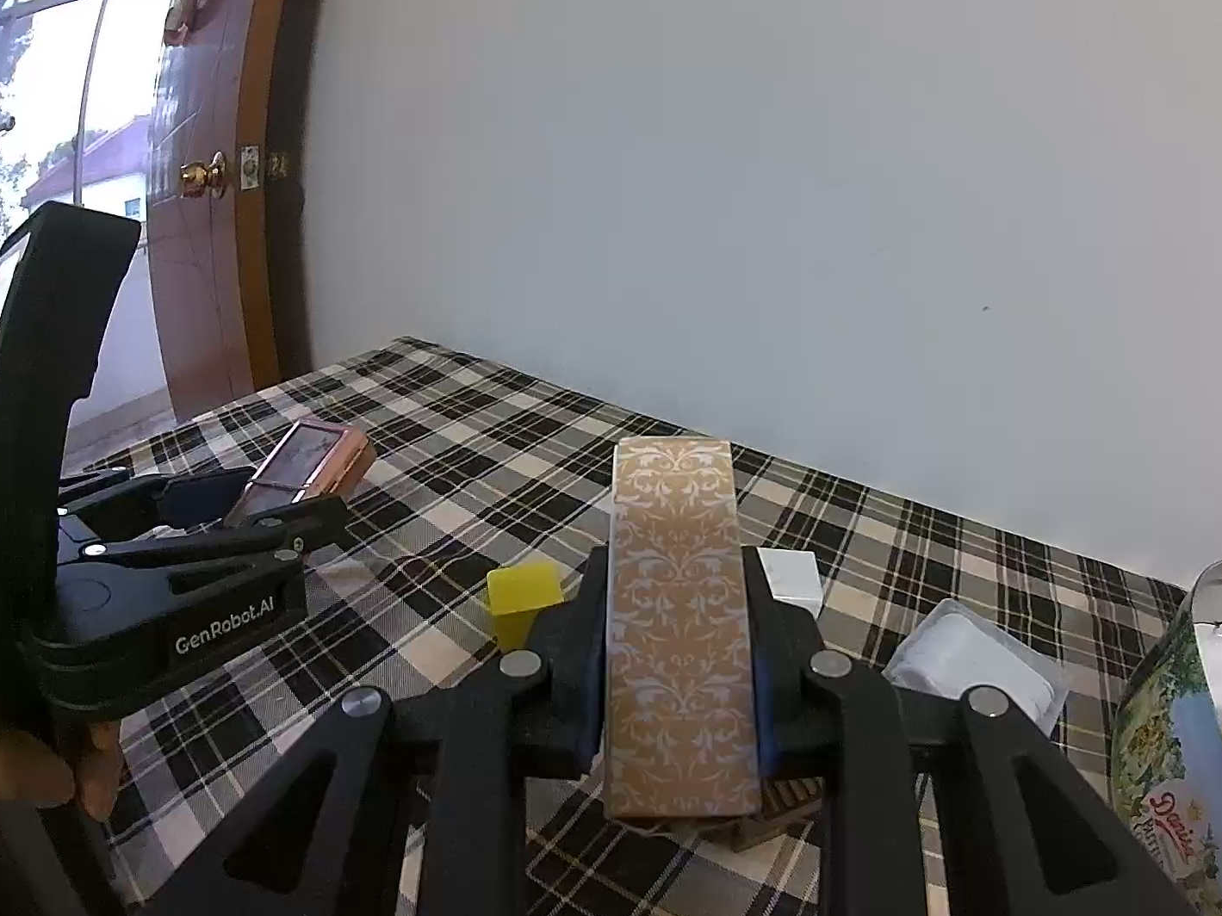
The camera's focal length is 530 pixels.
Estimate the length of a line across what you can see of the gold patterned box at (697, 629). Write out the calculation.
Actual span ≈ 2.5 cm
Edge pixels: (608, 633), (748, 627)
Span in pixels = √((748 − 608)² + (633 − 627)²) = 140 px
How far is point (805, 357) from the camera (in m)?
0.34
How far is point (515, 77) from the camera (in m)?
0.37
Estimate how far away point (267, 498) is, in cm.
16.0
